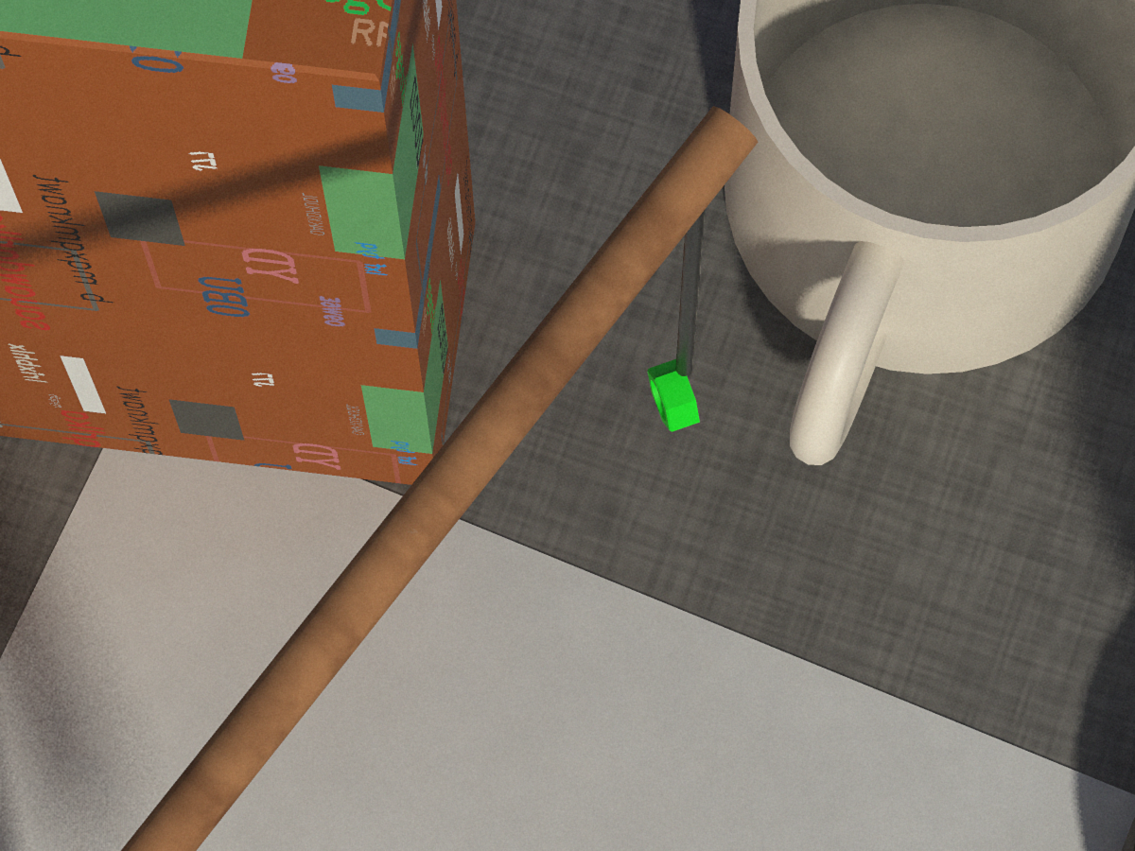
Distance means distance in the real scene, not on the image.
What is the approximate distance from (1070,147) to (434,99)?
0.18 metres

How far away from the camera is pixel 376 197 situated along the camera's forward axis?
0.57 m

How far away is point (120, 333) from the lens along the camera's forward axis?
2.158ft

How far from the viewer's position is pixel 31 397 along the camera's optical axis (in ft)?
2.31

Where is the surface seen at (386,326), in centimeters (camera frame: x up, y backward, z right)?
(1.8, -63.5, -3.2)

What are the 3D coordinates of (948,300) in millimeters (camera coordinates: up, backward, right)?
(24, -692, 74)

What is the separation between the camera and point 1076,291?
717mm

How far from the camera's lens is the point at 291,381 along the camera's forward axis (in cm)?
67.2

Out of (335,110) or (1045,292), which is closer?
(335,110)

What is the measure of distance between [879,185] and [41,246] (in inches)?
7.93

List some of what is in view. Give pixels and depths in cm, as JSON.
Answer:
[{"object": "mug", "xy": [930, 154], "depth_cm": 74.5}]

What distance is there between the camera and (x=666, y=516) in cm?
72.5

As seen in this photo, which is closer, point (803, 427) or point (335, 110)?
point (335, 110)

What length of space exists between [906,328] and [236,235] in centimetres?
16.5

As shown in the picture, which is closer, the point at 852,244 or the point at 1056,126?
the point at 852,244

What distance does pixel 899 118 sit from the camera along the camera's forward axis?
74.8 cm

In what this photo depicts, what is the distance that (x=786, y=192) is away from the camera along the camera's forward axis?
68.1cm

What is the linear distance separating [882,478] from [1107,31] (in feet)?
0.33
